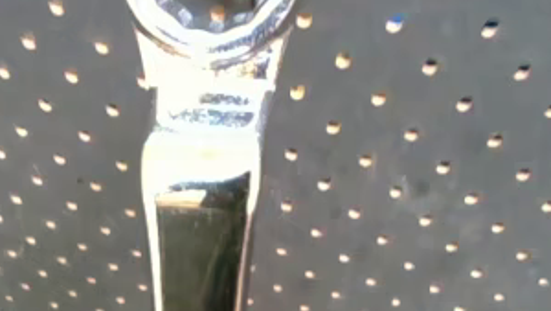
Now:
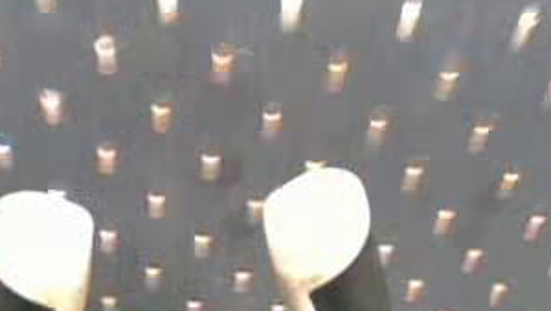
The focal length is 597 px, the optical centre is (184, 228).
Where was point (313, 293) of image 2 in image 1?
moved
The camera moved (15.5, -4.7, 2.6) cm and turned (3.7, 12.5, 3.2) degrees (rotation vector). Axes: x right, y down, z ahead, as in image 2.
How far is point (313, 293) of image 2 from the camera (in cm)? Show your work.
In image 1: it moved, so can't triangulate
Depth by eye: about 7.7 cm
